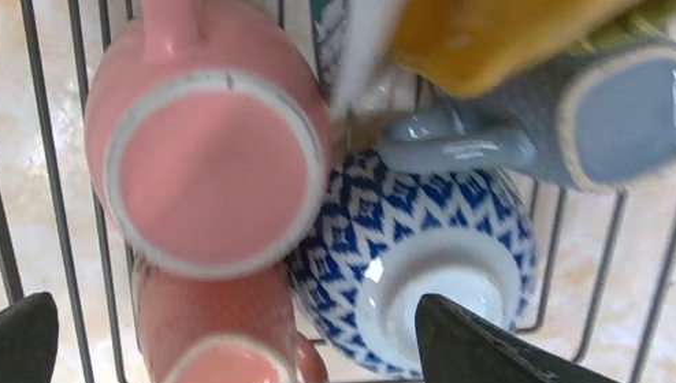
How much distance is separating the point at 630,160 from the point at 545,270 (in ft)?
0.525

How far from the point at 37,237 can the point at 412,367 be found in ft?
0.623

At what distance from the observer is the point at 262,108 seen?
0.486 ft

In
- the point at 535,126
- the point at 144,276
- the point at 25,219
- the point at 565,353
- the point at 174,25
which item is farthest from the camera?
the point at 565,353

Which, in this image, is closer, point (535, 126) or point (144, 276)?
point (535, 126)

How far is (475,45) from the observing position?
0.147 meters

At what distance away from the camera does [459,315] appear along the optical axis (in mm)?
126

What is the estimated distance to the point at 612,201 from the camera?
33.6cm

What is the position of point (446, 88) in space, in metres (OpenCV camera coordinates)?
(0.028, -0.027, 0.165)

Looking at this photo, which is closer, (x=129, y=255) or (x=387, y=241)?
(x=387, y=241)

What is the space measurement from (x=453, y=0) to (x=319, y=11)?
0.062 meters

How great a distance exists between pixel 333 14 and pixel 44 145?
6.10 inches

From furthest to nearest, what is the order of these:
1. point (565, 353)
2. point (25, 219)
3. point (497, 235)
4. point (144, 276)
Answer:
1. point (565, 353)
2. point (25, 219)
3. point (497, 235)
4. point (144, 276)

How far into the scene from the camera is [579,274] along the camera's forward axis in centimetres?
34.9

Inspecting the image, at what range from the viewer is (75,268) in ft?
0.940

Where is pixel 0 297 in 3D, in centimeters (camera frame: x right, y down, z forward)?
(-17.5, 5.5, 28.4)

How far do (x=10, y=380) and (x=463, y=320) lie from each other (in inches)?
3.56

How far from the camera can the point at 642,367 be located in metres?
0.385

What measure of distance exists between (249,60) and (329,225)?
11.4 centimetres

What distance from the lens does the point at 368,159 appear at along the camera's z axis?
0.264 meters

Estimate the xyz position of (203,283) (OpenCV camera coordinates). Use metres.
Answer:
(-0.048, 0.033, 0.206)

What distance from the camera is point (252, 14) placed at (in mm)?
177

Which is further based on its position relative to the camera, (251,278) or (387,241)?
(387,241)
